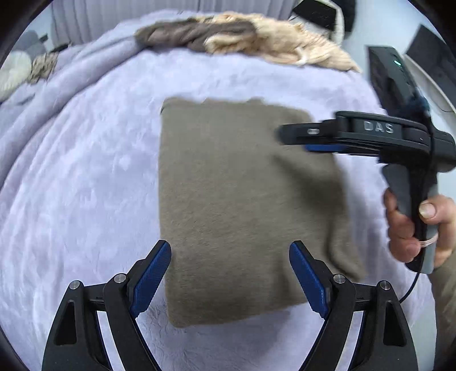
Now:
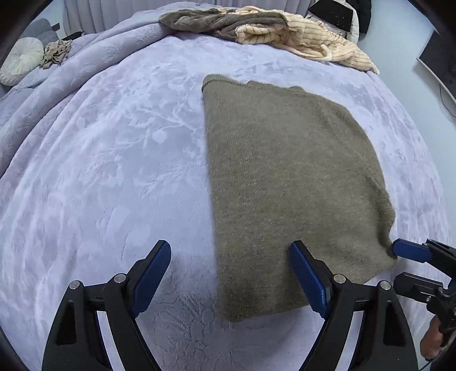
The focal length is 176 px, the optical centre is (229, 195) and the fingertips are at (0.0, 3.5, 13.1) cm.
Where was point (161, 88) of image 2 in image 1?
[128, 113]
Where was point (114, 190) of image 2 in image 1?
[89, 212]
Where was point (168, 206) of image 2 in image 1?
[130, 227]
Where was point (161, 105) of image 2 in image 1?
[127, 130]
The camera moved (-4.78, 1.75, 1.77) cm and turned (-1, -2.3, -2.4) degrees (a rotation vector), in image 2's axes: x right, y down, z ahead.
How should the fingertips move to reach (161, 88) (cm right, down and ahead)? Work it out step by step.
Same point in image 1: (128, 113)
Lens distortion: too large to triangulate
Depth by eye ~ 22.6 cm
Right of the camera ~ -10.7 cm
Down from the camera ~ -16.7 cm
Offset = (right, down, depth) - fingertips = (-10.7, -16.7, 22.6) - (0.0, 3.5, 13.1) = (-10.7, -20.2, 9.5) cm
Would closing now pinch that exact spot? no
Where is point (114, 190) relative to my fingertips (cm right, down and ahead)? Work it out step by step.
Same point in image 1: (89, 212)
Lens distortion: too large to triangulate
Depth by eye ~ 16.6 cm
Right of the camera ~ -12.8 cm
Down from the camera ~ -0.5 cm
Offset = (right, down, depth) - fingertips = (-12.8, -0.5, 16.6) - (0.0, 3.5, 13.1) = (-12.8, -4.0, 3.5) cm
Would closing now pinch that exact spot? no
